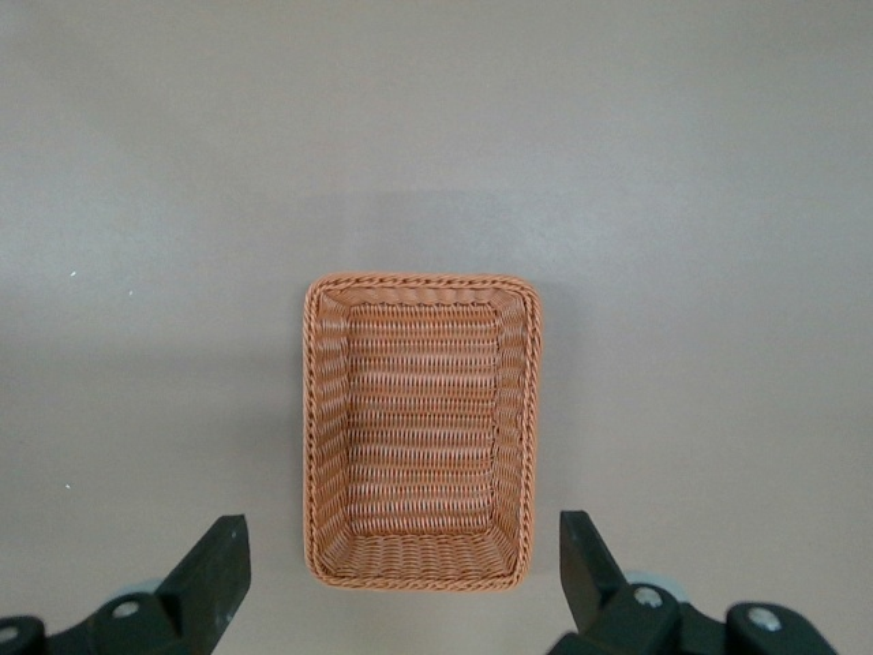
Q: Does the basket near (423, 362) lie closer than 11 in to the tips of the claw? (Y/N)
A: N
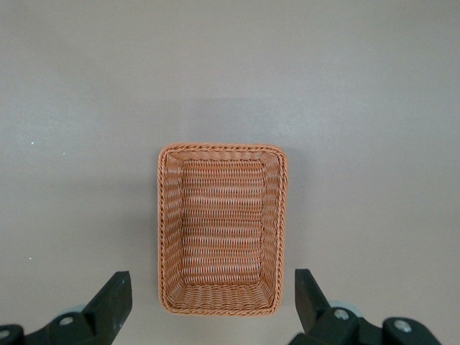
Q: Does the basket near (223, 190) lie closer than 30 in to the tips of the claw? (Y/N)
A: Y
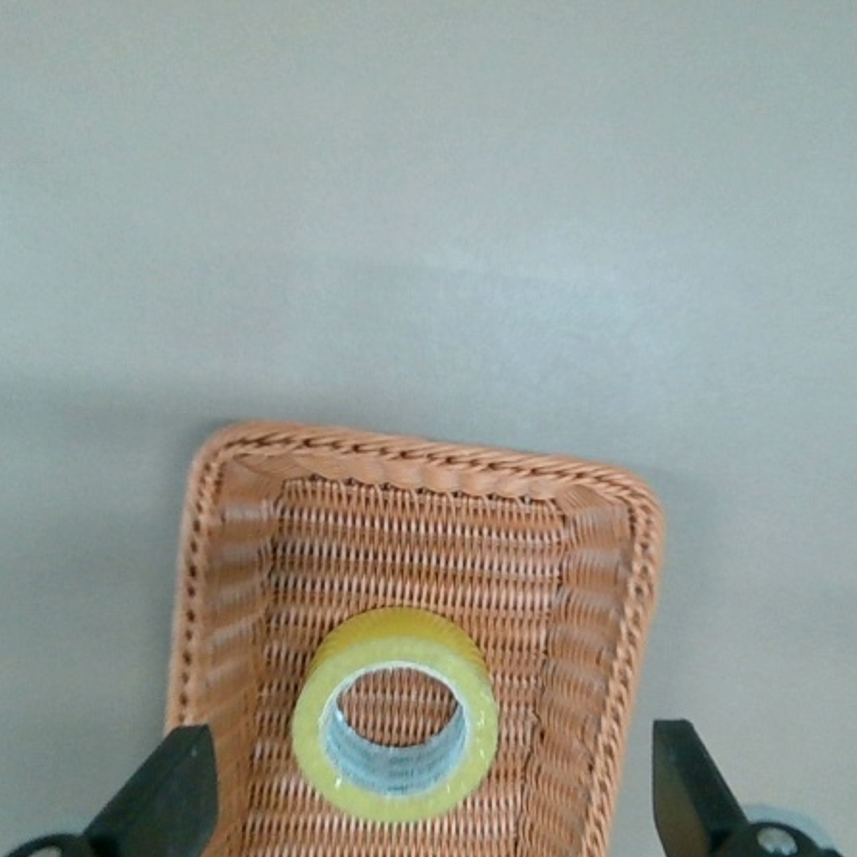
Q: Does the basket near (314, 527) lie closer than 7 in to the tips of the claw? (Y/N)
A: N
